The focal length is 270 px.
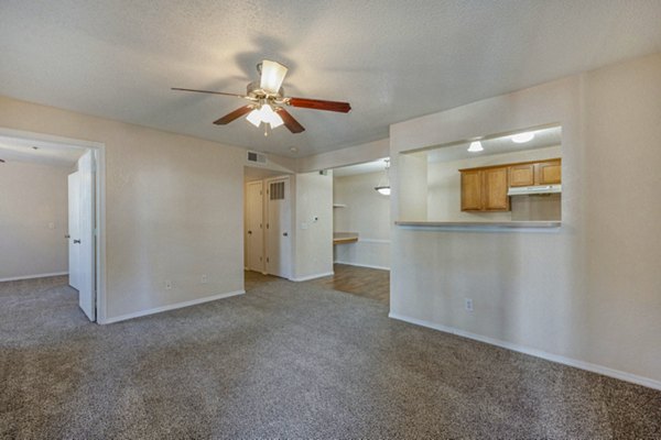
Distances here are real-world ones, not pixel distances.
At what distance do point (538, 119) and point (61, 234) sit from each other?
8991 millimetres

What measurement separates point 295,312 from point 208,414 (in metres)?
1.98

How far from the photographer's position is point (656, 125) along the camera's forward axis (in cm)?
209

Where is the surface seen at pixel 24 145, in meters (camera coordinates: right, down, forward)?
(-4.88, -1.19, 4.37)

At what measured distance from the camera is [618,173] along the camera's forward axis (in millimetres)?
2225

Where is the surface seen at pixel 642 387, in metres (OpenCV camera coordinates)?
(2.39, 1.28, 2.09)

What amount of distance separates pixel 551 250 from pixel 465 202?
3.03m

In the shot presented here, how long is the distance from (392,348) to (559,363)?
1.44m

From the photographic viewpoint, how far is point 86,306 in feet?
11.9

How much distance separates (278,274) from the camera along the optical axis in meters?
6.06

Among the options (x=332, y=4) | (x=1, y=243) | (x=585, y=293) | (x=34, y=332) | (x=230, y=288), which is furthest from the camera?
(x=1, y=243)

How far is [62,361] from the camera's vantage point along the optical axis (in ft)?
8.13

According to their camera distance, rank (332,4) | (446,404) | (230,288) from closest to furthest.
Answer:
(332,4) → (446,404) → (230,288)

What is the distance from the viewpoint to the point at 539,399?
1.96 m

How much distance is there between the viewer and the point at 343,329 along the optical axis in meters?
3.21

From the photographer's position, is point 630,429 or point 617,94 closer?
point 630,429

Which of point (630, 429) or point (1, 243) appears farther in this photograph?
point (1, 243)

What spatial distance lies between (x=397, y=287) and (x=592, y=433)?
2.10 meters

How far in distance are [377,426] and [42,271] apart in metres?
7.85

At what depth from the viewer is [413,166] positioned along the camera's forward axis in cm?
371

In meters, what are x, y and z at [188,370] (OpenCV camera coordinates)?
(-1.21, 1.29, 2.35)

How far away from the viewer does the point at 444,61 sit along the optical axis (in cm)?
214

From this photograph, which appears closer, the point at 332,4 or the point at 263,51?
the point at 332,4
